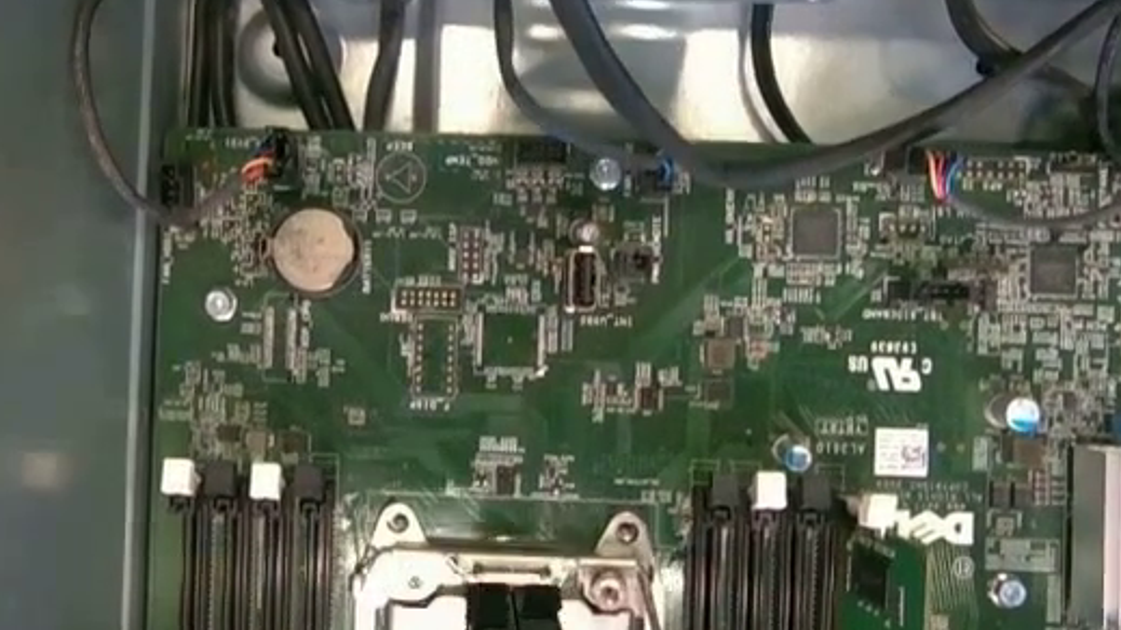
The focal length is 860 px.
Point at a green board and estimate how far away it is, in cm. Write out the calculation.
Pixel: (541, 350)
Opposite edges: (157, 413), (1068, 475)
Size in pixels = √((1068 - 157)² + (475 - 413)²) = 913 px
True size ≈ 22.4 cm
Distance = focal length × true size / size in pixels = 860 × 22.4 / 913 = 21.1 cm
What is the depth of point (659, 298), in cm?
21.0
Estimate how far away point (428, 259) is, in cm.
21.2
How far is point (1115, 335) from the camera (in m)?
0.21
